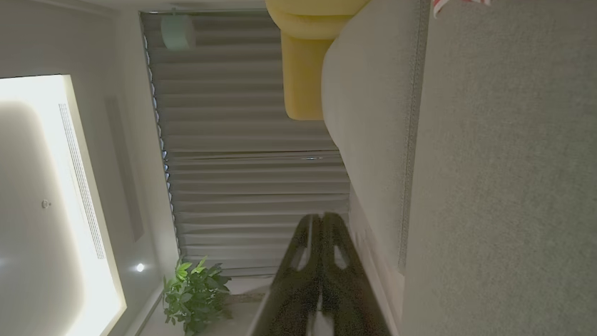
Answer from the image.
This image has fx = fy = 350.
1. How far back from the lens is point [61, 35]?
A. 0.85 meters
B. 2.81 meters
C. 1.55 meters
B. 2.81 meters
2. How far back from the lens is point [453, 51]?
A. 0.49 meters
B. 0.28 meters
B. 0.28 meters
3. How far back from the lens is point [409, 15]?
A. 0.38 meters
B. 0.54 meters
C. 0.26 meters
B. 0.54 meters
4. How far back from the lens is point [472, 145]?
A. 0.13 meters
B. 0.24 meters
B. 0.24 meters
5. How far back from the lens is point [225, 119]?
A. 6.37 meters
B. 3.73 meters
B. 3.73 meters
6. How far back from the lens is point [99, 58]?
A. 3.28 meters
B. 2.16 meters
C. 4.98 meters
A. 3.28 meters
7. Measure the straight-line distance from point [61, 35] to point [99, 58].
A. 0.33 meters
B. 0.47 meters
B. 0.47 meters
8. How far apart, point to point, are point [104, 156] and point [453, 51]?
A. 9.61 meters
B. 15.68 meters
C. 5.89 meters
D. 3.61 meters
D. 3.61 meters
